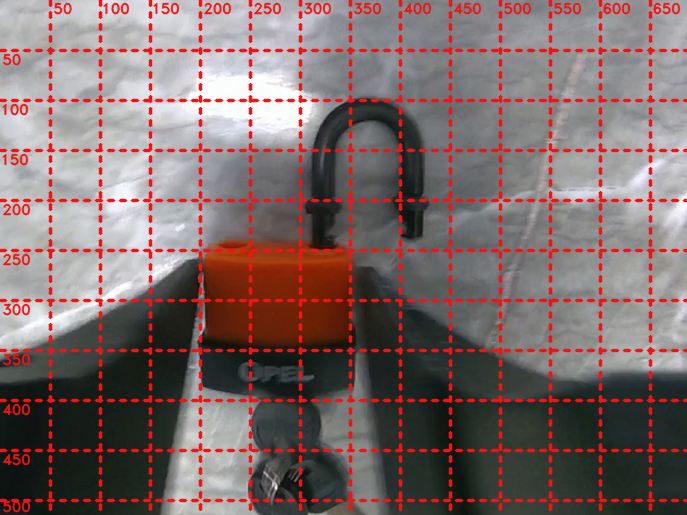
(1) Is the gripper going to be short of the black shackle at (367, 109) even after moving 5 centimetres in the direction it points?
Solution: no
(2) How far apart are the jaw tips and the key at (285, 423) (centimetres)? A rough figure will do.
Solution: 5 centimetres
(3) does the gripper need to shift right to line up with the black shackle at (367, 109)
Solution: yes
